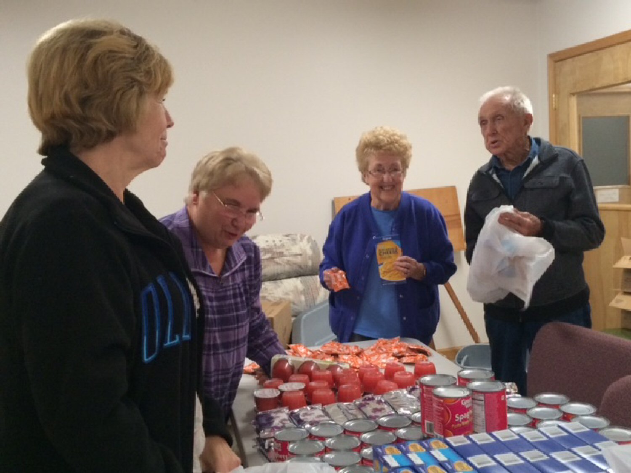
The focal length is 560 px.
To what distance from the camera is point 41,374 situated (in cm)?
78

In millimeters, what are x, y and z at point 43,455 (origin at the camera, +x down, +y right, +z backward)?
(326, -405, -840)

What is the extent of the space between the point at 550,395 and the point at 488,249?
92cm

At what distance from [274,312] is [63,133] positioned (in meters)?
2.53

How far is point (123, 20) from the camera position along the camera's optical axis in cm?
412

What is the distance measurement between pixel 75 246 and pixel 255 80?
3.76 meters

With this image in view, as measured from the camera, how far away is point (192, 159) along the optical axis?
433cm

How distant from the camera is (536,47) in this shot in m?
4.91

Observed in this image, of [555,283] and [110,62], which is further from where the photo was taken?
[555,283]

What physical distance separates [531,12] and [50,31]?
486 cm

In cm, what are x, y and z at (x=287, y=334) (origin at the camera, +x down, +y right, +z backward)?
(64, -18, -367)

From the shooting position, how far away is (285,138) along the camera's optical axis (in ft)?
14.6

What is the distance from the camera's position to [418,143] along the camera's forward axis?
4715 mm

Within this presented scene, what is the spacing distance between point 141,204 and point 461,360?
3220 mm

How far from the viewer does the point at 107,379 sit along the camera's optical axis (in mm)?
788

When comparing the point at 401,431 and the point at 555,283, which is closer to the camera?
the point at 401,431

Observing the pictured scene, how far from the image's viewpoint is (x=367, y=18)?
4535 mm

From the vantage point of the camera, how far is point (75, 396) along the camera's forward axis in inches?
30.5

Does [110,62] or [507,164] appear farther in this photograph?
[507,164]

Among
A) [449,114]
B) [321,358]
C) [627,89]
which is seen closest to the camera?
[321,358]

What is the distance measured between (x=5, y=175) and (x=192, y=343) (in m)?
3.65

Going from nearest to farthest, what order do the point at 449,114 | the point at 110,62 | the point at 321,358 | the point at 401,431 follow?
the point at 110,62 → the point at 401,431 → the point at 321,358 → the point at 449,114

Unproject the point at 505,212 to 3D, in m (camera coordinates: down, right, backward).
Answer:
(-0.09, 0.70, -2.08)
